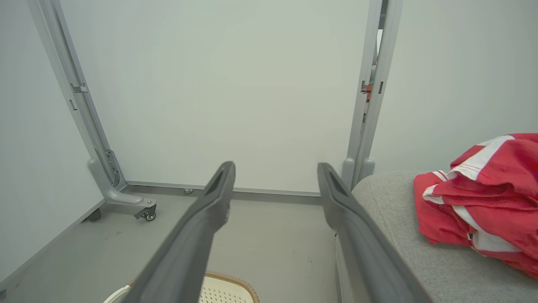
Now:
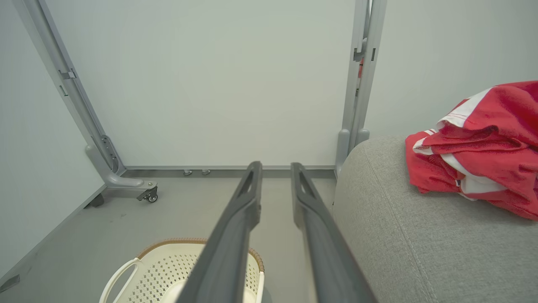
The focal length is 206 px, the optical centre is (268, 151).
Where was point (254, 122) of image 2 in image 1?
[259, 145]
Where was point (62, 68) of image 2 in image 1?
[74, 82]
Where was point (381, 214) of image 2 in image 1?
hidden
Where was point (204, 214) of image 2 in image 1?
hidden
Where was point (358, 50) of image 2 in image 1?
[366, 83]
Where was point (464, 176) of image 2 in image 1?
[476, 231]
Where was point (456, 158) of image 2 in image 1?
[469, 212]
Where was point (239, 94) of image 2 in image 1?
[245, 118]
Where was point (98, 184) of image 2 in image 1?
[97, 198]
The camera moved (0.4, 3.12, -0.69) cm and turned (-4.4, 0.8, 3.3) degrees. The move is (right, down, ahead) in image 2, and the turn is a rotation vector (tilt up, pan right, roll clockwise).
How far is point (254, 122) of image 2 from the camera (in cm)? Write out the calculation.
Match in image 1: (259, 145)
Lens distortion: small
Corrected for the turn = (259, 145) rotated by (4.4, -0.8, -3.3) degrees = (255, 130)
Disparity in y = 130 - 122 = 8 px, too small to triangulate
Depth by eye ≈ 75.7 cm
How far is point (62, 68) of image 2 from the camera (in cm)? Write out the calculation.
Match in image 1: (74, 82)
Lens distortion: too large to triangulate
Depth by eye ≈ 66.6 cm
